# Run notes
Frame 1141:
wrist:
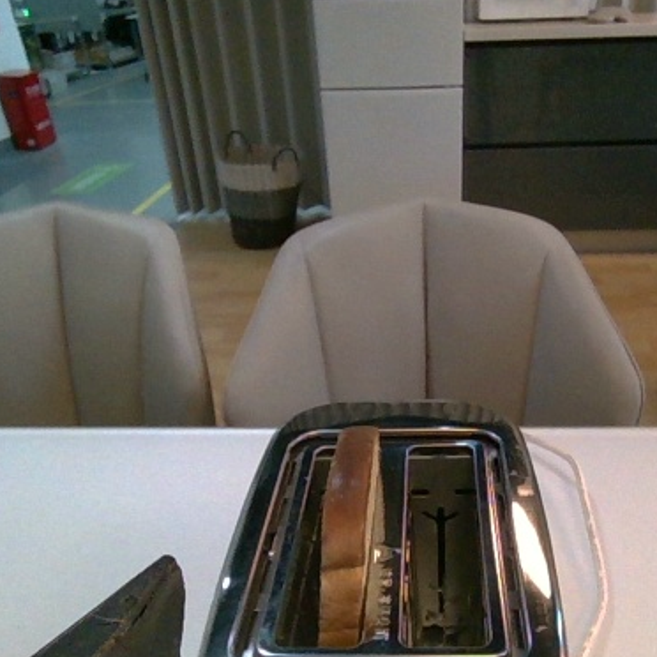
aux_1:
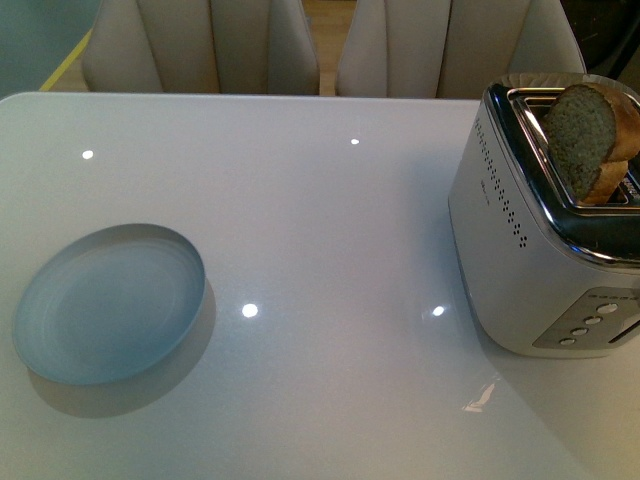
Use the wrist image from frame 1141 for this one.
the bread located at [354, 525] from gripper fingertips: 20.6 cm.
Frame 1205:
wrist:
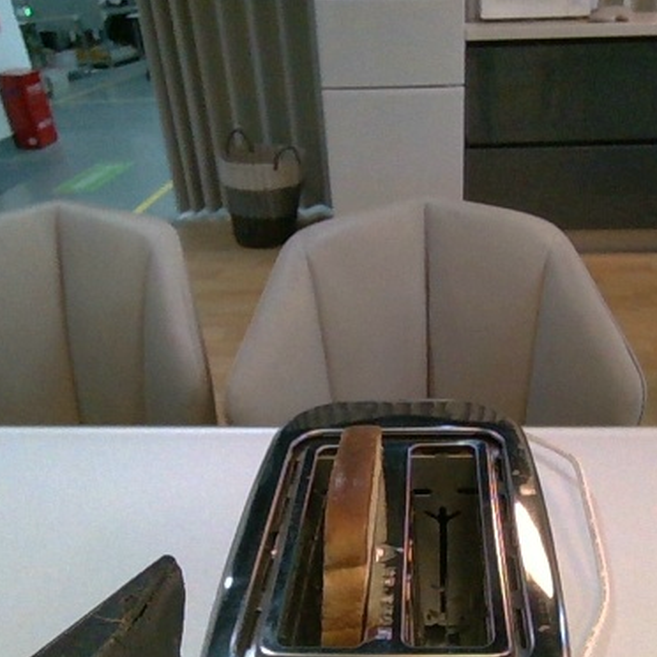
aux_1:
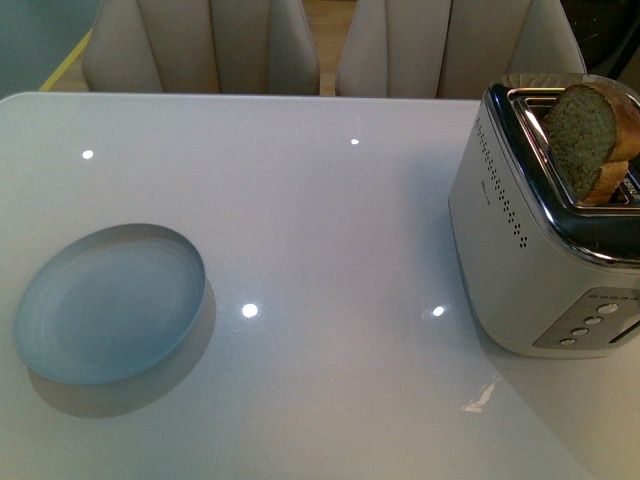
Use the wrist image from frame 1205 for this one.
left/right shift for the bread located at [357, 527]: Left: 3.2 cm.
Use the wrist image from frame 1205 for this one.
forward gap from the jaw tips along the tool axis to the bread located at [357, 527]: 16.4 cm.
